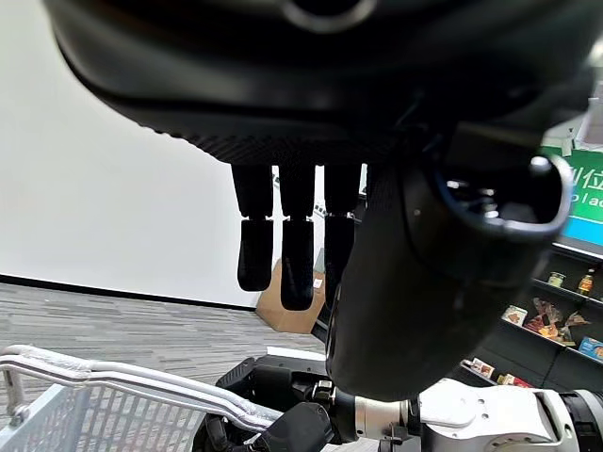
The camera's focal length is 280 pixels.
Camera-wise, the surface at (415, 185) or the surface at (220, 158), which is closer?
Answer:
The surface at (415, 185)
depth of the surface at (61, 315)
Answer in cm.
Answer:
138.9 centimeters
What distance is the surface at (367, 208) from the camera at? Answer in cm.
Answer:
7.2 centimeters
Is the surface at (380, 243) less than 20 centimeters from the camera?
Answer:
Yep
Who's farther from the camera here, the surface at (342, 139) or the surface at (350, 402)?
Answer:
The surface at (350, 402)
